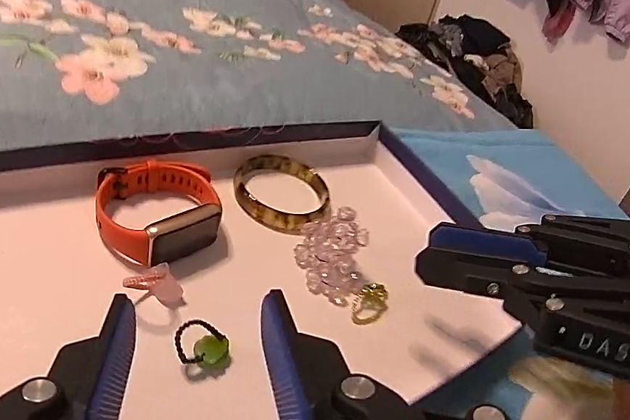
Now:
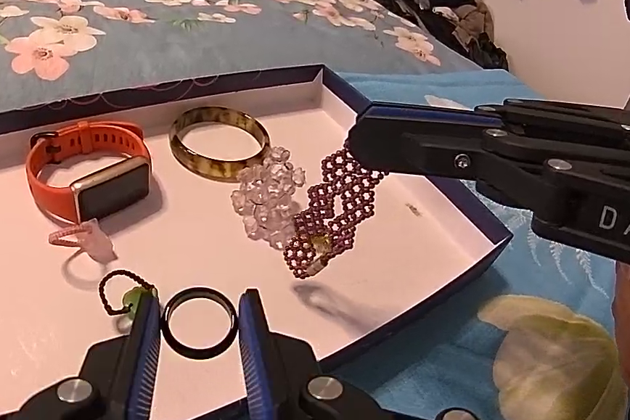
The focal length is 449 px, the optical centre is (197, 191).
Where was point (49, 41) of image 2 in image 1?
[100, 62]
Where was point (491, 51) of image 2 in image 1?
[517, 102]
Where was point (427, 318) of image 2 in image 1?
[465, 377]
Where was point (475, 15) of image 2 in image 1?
[504, 65]
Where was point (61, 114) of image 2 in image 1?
[130, 150]
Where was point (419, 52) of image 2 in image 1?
[454, 104]
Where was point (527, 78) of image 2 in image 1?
[554, 134]
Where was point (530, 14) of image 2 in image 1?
[559, 67]
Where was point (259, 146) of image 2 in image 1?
[320, 200]
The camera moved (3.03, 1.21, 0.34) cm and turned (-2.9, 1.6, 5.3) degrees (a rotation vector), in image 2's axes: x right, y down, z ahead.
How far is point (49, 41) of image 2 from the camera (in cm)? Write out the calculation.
Match in image 1: (100, 62)
Lens distortion: too large to triangulate
Estimated depth ≈ 47.2 cm
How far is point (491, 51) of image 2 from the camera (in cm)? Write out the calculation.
Match in image 1: (517, 102)
Lens distortion: too large to triangulate
Estimated depth ≈ 133.6 cm
